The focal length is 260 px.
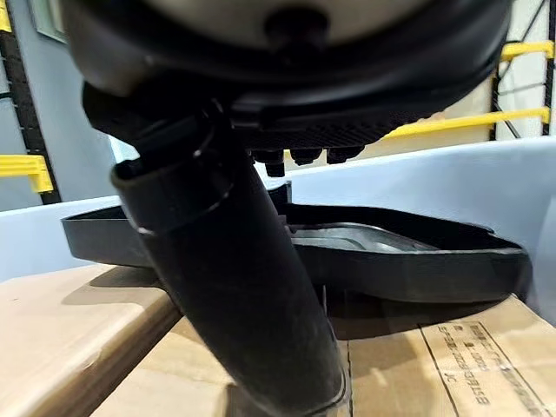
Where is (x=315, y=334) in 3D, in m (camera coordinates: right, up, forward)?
(0.013, -0.040, 0.088)

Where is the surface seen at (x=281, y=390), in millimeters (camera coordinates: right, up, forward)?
(1, -59, 88)

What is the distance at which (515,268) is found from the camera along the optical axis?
14.7cm

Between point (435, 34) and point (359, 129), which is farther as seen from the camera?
point (359, 129)

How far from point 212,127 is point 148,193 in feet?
0.071

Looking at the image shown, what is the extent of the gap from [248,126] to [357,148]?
0.053m

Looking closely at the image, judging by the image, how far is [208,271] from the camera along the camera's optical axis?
68 millimetres

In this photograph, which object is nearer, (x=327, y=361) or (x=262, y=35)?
(x=262, y=35)

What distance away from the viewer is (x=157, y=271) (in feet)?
0.240

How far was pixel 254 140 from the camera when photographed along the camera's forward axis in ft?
0.272

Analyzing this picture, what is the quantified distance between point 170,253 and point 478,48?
0.286 ft

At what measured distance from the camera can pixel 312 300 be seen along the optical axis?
0.289 feet

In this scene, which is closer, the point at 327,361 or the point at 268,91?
the point at 268,91

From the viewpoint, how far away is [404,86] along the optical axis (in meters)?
0.061

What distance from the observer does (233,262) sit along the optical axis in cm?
6.8

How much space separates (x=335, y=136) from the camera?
0.277ft

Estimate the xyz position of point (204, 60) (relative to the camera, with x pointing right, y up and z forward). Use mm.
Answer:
(-15, 32, 53)

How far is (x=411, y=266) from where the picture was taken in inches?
5.49
